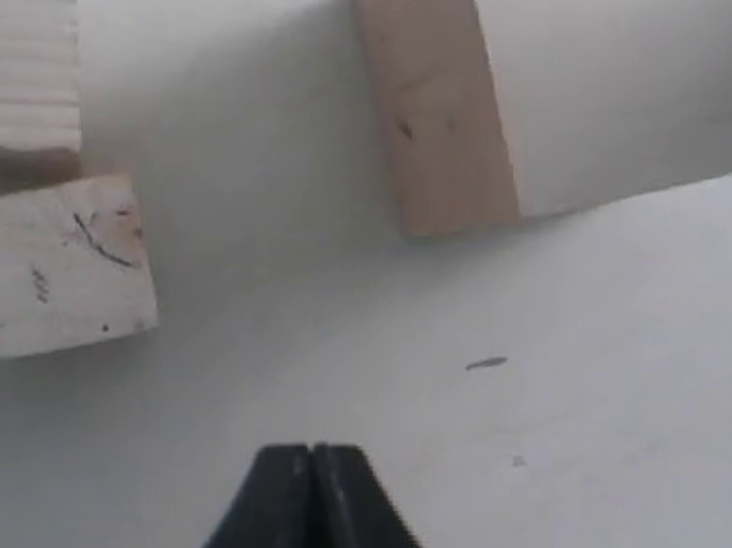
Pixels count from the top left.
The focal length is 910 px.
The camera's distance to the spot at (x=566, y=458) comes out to 294 millimeters.
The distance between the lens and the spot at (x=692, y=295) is 308 millimeters.
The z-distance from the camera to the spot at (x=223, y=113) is 263 millimeters.
